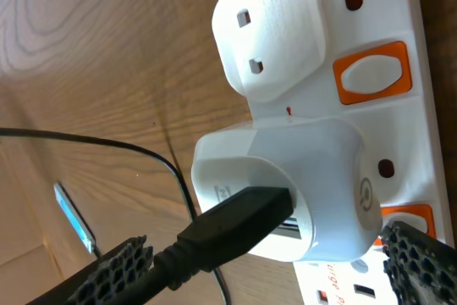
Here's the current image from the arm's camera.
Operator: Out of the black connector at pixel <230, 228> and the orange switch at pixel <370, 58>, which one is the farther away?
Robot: Probably the orange switch.
